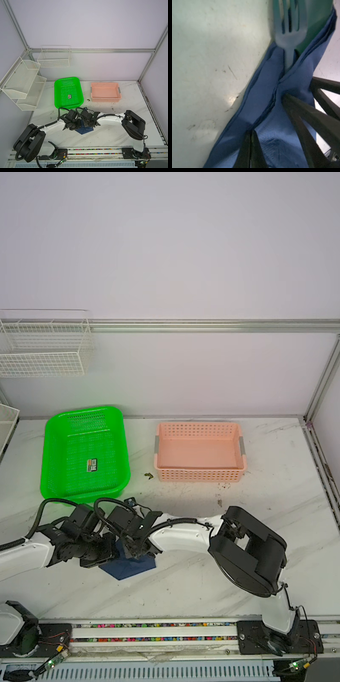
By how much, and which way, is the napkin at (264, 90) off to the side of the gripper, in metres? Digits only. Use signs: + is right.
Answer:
+0.014
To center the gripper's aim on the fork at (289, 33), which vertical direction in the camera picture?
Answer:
up
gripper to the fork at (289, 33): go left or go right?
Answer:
right
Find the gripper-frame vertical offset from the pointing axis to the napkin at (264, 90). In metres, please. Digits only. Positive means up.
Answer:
+0.042
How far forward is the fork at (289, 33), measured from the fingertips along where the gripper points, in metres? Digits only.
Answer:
0.021
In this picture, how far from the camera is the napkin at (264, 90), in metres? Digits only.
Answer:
0.089
